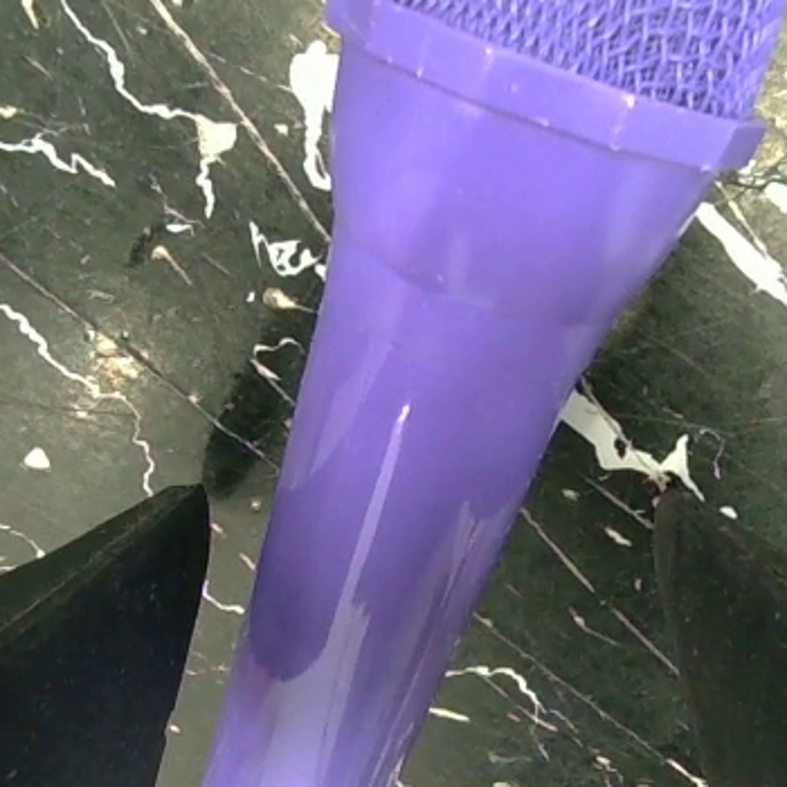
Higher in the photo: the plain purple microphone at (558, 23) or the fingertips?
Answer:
In the photo, the plain purple microphone at (558, 23) appears higher than the fingertips.
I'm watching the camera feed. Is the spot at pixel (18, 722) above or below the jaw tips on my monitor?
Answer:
In the picture, the spot at pixel (18, 722) is below the jaw tips.
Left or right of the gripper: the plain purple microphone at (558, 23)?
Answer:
Confirmed: right.
